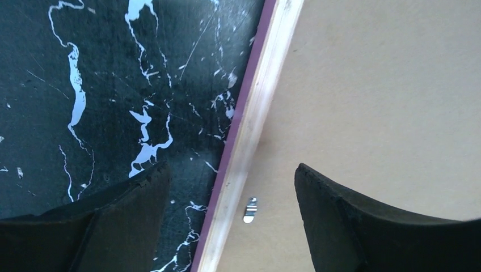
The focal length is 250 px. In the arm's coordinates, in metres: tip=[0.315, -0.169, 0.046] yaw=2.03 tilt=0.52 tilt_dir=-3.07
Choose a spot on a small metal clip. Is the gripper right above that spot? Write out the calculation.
Small metal clip: pixel (251, 208)
Going straight down, the gripper lands at: (224, 148)
Offset right in the image ≈ 0.022 m
Offset up in the image ≈ -0.055 m
Image right, in the arm's axes = (cos(yaw), sin(yaw)) = (cos(2.03), sin(2.03)) = (-0.443, 0.896)
Image up, in the arm's axes = (-sin(yaw), cos(yaw)) = (-0.896, -0.443)
Move = offset right × image right + offset up × image up = 0.022 × (-0.443, 0.896) + (-0.055) × (-0.896, -0.443) = (0.040, 0.044) m
New position = tip + move = (0.315, -0.169) + (0.040, 0.044) = (0.355, -0.125) m
Length of the move = √(0.040² + 0.044²) = 0.059 m
Lined up (within 0.02 m)? 0.059 ≥ 0.02, so no
